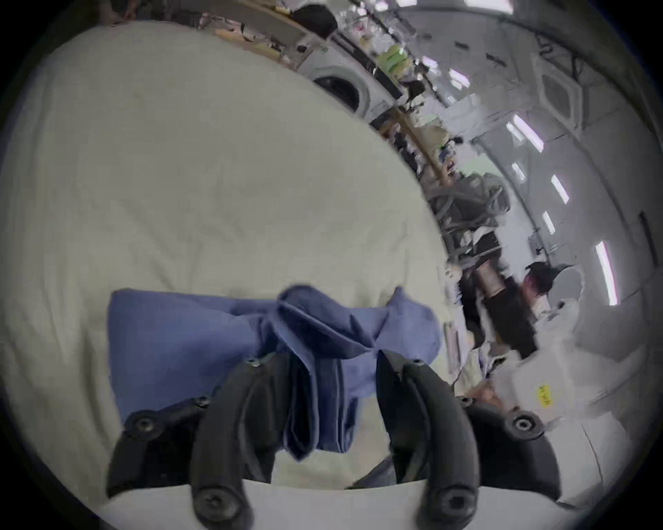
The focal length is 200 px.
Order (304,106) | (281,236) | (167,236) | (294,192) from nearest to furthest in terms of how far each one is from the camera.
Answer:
(167,236)
(281,236)
(294,192)
(304,106)

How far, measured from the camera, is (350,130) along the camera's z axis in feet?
1.775

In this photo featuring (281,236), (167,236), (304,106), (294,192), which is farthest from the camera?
(304,106)

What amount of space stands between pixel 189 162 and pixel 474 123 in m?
7.326

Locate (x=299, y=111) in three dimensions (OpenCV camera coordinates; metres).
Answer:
(-0.071, -0.340, 0.344)

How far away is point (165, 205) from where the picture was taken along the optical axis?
0.402 ft

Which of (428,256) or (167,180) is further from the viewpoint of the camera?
(428,256)

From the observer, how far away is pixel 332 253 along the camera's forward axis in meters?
0.263

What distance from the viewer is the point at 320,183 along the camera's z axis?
296 millimetres

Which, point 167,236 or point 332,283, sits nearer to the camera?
point 167,236

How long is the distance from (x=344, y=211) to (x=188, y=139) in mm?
251

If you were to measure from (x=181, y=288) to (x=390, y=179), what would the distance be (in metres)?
0.673

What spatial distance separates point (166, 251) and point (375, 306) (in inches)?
10.85

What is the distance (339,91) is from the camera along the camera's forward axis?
869 millimetres

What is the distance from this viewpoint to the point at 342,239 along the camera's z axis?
28.9 cm

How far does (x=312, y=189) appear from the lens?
276 millimetres

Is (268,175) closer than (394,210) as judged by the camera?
Yes

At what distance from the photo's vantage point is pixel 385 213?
0.457m

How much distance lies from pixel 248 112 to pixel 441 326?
0.696 m

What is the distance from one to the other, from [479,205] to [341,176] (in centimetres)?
124.7

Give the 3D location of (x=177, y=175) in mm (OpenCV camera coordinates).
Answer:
(-145, -85, 134)

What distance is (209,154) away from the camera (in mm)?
164

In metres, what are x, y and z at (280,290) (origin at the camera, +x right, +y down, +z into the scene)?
(-0.050, 0.024, 0.187)
